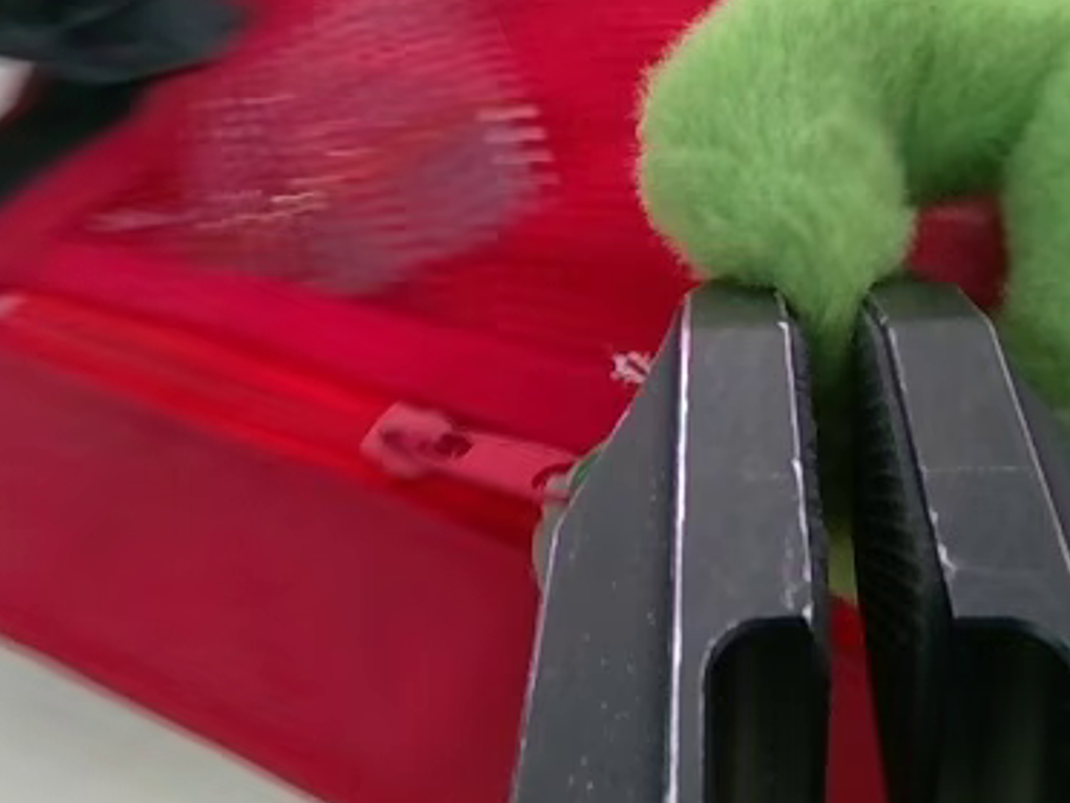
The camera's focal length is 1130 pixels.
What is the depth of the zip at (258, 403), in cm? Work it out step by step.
True size ≈ 1.1 cm
Opposite edges: (245, 444), (271, 365)
Apparent size = sqrt((271 - 245)^2 + (444 - 365)^2) = 83 px
Distance from the camera = focal length * true size / apparent size = 1130 * 1.1 / 83 = 15.0 cm
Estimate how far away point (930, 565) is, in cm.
6.2
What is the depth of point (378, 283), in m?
0.157
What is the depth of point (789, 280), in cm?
8.6
